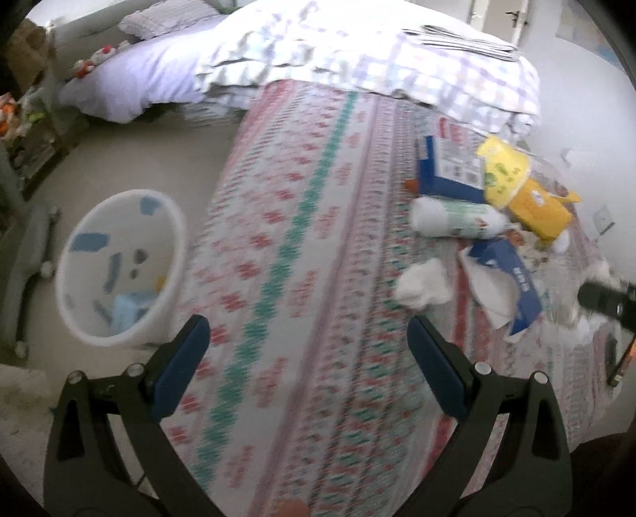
Input: Distance of pixel (x=374, y=292) from the lens? Reply in plain English.
Output: That's 18.4 centimeters.
Input: Tell me the distance from the camera to pixel (x=489, y=358). Reply in plain English.
Output: Looks like 15.3 centimeters.
Input: distance from camera to pixel (x=181, y=265)? Reply in plain English.
Output: The camera is 19.6 centimeters from pixel (x=181, y=265).
Input: Pixel (x=515, y=283) or pixel (x=356, y=147), which one's closer? Reply in plain English.
Output: That would be pixel (x=515, y=283).
Input: quick q: pixel (x=171, y=278) under 8 centimeters from the cam? (yes/no)
Output: No
Input: How far away from the viewer does pixel (x=512, y=265) sit? Reply in plain English.
Output: It's roughly 17.9 centimeters from the lens.
